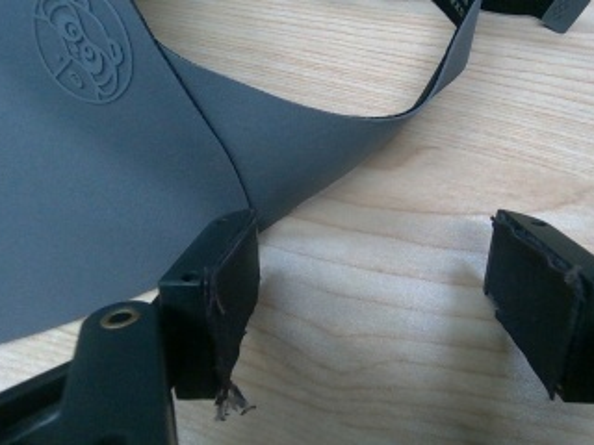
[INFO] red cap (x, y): Not in view.
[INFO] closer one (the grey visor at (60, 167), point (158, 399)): point (158, 399)
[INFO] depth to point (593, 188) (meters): 0.119
